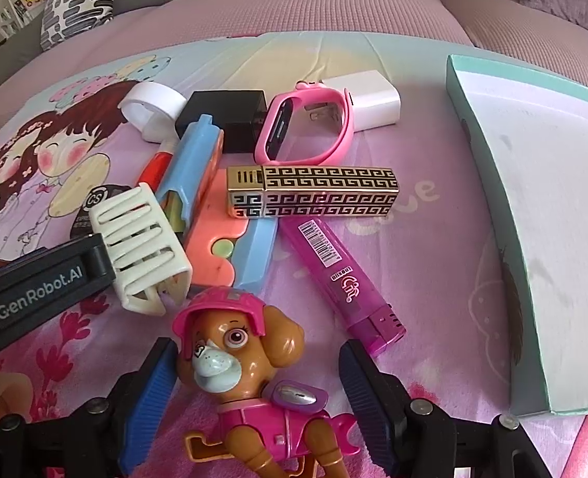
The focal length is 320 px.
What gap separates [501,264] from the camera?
0.425 ft

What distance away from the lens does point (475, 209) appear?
15.2cm

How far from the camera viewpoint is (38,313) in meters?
0.072

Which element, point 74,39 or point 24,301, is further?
point 74,39

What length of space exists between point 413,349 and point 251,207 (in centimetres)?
9.2

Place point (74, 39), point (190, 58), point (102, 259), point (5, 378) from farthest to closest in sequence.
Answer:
point (74, 39) > point (190, 58) > point (5, 378) > point (102, 259)

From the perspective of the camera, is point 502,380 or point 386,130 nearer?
point 502,380

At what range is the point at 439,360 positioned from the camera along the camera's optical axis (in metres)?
0.113

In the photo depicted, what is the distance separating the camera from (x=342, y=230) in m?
0.157

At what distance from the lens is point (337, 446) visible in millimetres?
87

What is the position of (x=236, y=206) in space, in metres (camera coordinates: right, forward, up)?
(-0.025, 0.141, 0.014)

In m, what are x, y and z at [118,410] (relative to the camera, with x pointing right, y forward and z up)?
(-0.045, 0.066, -0.045)

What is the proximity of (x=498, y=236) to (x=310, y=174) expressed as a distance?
9.6 cm

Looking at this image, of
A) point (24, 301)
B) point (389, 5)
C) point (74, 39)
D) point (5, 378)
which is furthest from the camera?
point (74, 39)

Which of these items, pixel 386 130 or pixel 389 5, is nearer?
pixel 386 130

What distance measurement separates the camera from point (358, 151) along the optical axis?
0.185m

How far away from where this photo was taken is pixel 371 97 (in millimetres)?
180

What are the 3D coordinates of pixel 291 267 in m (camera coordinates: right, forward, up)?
(-0.001, 0.149, -0.013)

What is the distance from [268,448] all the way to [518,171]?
0.195m

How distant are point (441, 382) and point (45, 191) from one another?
0.318m

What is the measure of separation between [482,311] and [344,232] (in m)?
0.077

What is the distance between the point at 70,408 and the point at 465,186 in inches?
9.45

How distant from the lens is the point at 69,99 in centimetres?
31.5
